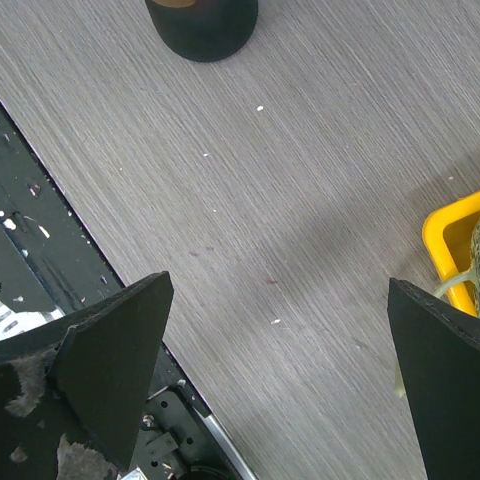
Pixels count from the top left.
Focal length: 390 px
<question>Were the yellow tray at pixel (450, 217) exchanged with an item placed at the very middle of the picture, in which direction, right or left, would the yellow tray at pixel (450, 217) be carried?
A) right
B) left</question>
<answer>B</answer>
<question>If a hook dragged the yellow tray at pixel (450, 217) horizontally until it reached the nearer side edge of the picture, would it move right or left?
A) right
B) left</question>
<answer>A</answer>
